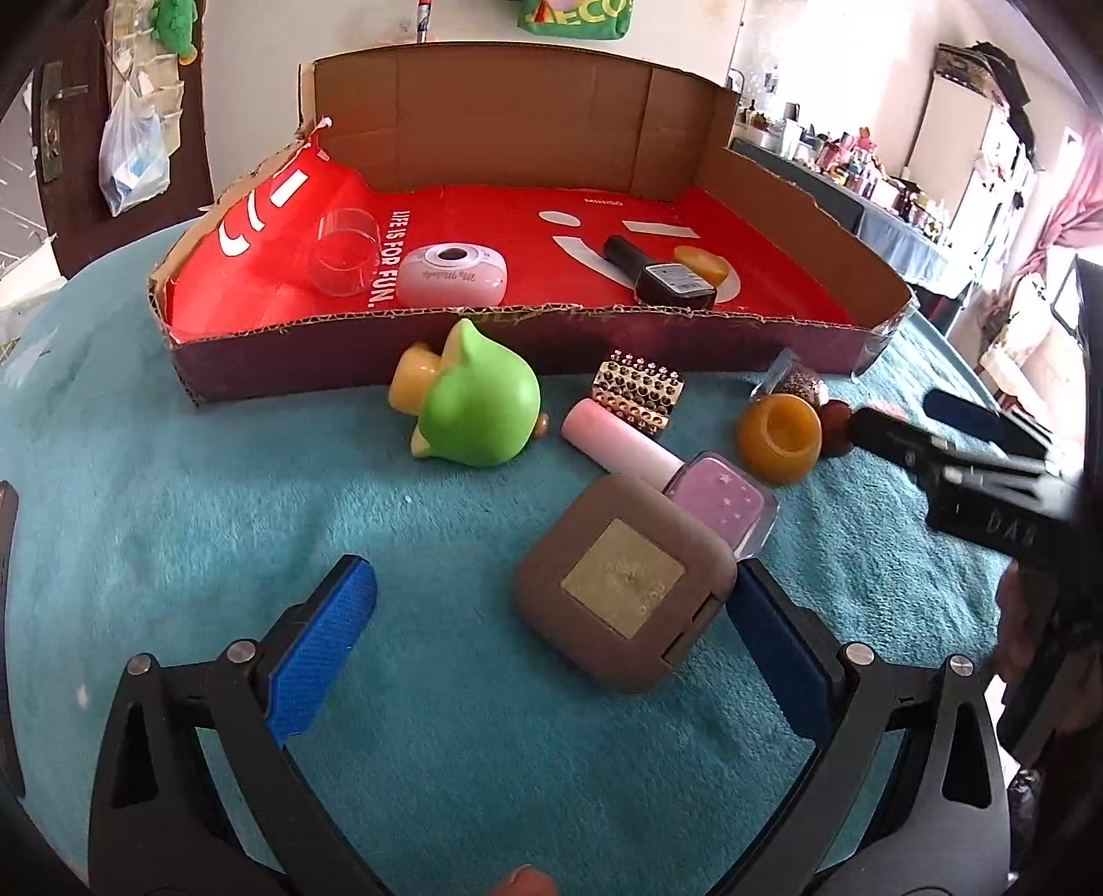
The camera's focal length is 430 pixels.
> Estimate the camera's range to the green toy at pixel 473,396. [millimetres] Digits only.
120
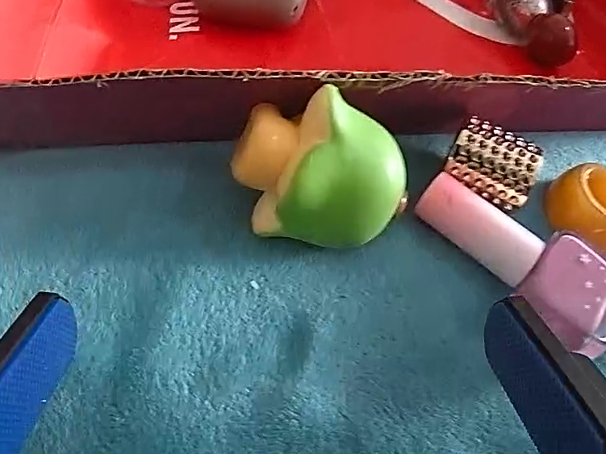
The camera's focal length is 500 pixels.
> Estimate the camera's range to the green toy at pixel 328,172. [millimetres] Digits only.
125
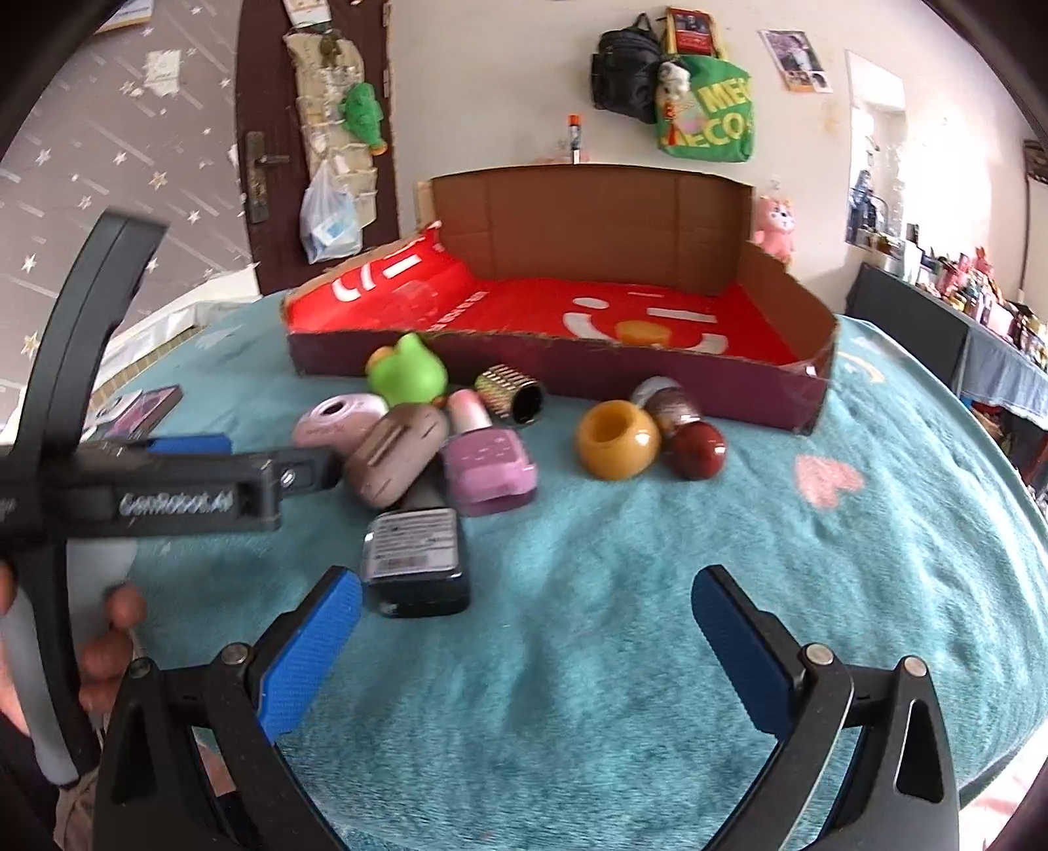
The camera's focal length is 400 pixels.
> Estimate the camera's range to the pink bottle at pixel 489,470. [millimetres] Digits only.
157
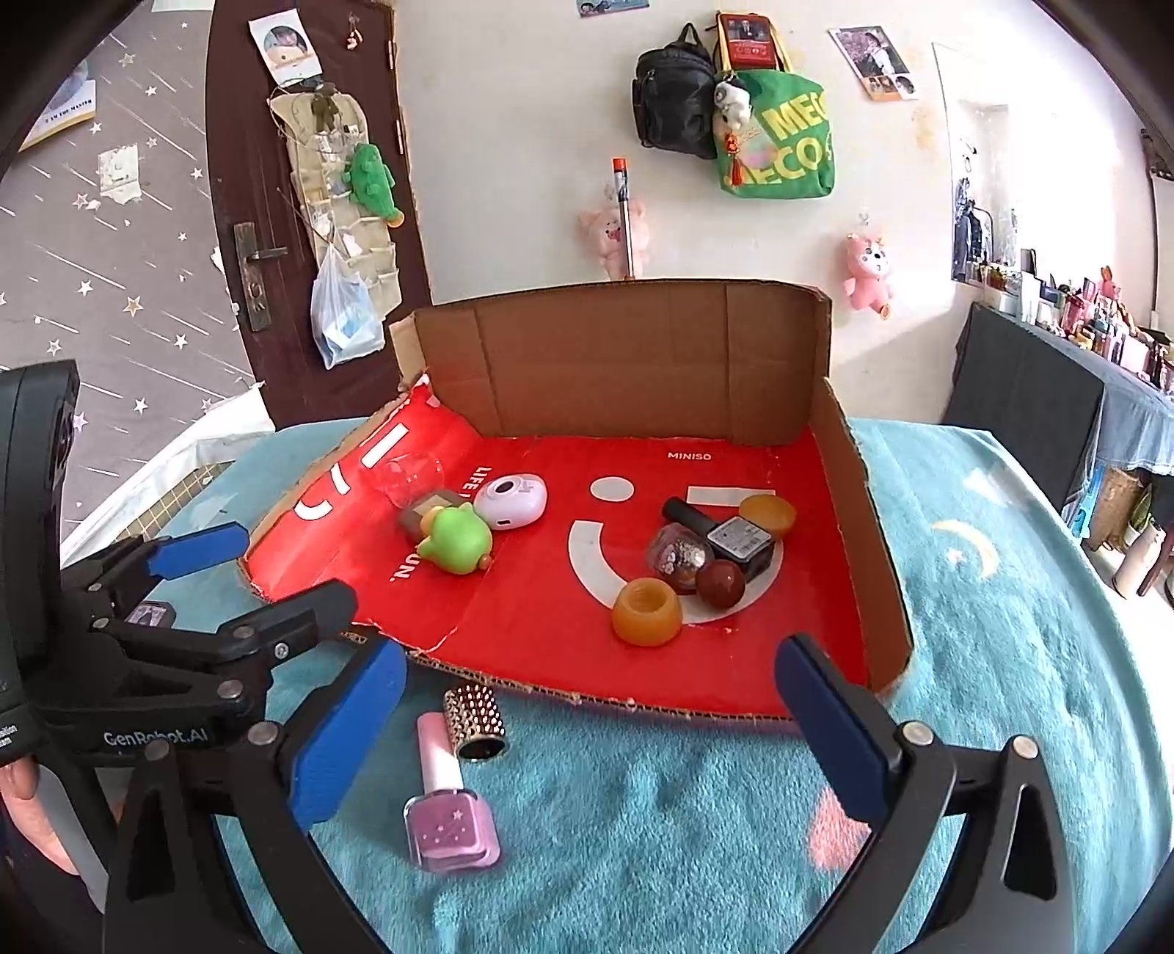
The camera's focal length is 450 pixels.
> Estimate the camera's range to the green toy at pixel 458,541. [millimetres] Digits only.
262
